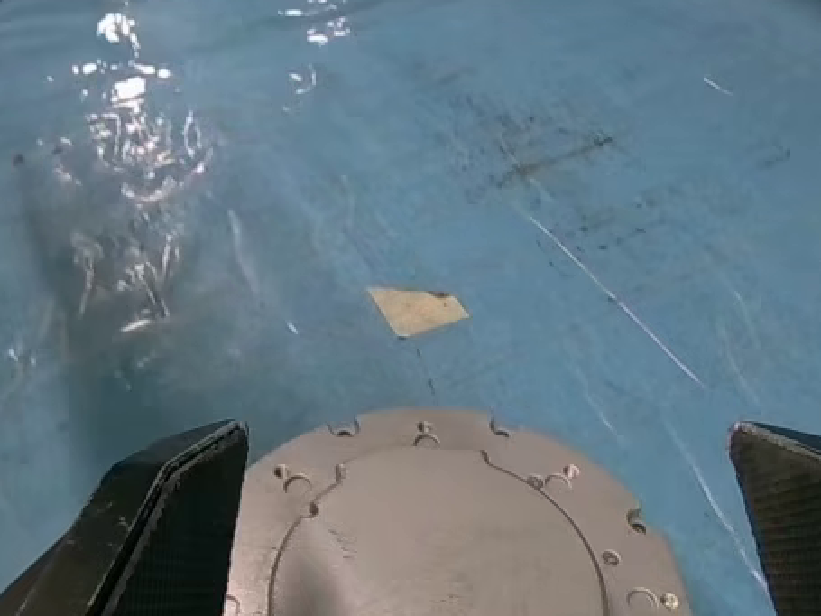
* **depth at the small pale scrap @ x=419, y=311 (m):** 0.240
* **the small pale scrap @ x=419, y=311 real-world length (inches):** 1.1
